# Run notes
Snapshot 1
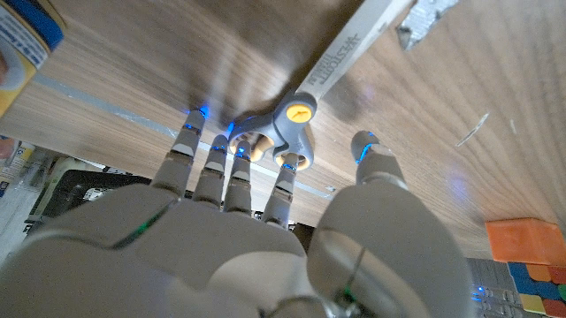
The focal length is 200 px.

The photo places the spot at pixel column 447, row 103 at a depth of 11 cm.
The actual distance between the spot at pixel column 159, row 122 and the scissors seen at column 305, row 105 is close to 12 cm.
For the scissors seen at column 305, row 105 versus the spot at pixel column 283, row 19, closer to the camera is the spot at pixel column 283, row 19.
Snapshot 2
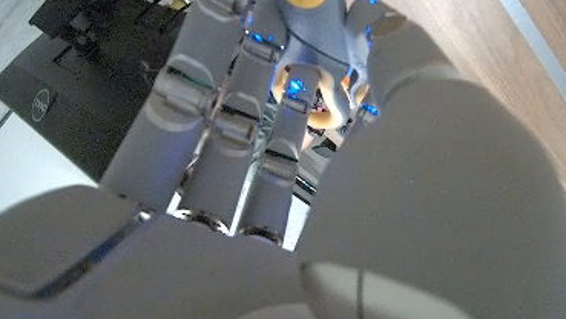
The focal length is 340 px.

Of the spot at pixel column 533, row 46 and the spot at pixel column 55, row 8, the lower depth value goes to the spot at pixel column 533, row 46.
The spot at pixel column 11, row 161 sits 201 cm from the camera.
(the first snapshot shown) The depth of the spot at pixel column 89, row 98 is 14 cm.
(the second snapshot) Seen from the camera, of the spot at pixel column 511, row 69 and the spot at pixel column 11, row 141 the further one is the spot at pixel column 11, row 141.
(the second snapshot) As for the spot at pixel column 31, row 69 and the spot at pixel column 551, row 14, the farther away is the spot at pixel column 31, row 69.
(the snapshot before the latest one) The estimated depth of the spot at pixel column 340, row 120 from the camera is 13 cm.
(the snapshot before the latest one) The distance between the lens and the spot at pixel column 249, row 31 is 9 cm.
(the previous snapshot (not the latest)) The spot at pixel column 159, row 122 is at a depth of 15 cm.
